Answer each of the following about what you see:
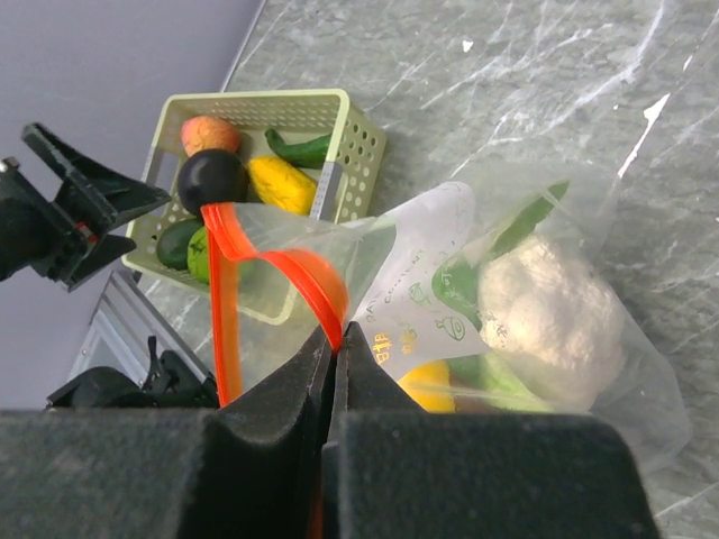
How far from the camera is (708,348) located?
308 millimetres

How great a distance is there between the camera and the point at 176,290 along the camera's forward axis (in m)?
0.64

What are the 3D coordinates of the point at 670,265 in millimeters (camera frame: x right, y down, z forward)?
(210, -3, 328)

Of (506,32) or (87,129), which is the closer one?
(506,32)

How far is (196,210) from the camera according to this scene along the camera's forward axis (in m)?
0.52

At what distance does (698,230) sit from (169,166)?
0.54 meters

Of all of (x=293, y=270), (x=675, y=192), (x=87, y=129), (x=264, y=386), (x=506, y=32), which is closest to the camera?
(x=264, y=386)

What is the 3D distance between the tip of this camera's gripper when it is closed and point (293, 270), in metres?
0.03

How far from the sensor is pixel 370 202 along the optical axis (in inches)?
18.89

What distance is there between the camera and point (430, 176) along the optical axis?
44.8cm

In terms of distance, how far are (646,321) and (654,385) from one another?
4.4cm

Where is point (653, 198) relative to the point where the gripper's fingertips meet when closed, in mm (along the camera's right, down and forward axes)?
(212, -68, 191)

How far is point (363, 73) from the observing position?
1.698ft

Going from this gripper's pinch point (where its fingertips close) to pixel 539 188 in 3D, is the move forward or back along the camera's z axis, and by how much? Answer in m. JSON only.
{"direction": "forward", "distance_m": 0.225}

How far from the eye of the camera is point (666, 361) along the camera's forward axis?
1.044ft

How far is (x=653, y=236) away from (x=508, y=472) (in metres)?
0.36

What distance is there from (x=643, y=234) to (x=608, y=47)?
152mm

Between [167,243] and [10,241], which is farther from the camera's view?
[167,243]

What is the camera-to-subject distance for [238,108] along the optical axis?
526 mm

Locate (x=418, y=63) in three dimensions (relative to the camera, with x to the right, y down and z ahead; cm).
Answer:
(5.8, -20.3, 47.9)

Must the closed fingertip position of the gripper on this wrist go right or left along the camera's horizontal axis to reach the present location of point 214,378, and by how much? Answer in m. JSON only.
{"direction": "left", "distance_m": 0.166}

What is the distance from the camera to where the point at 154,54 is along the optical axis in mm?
635

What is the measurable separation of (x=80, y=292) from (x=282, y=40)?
0.47 metres

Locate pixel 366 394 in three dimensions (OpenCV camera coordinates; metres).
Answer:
(0.001, 0.022, 0.087)

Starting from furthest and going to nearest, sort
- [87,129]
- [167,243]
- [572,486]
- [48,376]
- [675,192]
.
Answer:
[48,376]
[87,129]
[167,243]
[675,192]
[572,486]

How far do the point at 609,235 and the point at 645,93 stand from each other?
109mm

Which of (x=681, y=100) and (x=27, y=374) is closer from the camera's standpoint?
(x=681, y=100)
